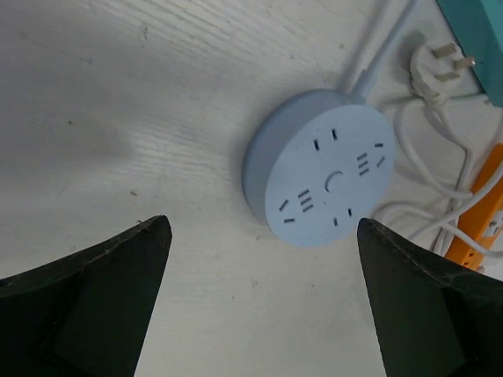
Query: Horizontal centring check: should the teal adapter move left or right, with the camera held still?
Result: Left.
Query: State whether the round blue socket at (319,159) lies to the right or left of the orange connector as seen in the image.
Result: Left.
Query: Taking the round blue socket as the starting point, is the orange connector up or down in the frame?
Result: Down.
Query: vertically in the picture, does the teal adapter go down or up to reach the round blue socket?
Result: Down.
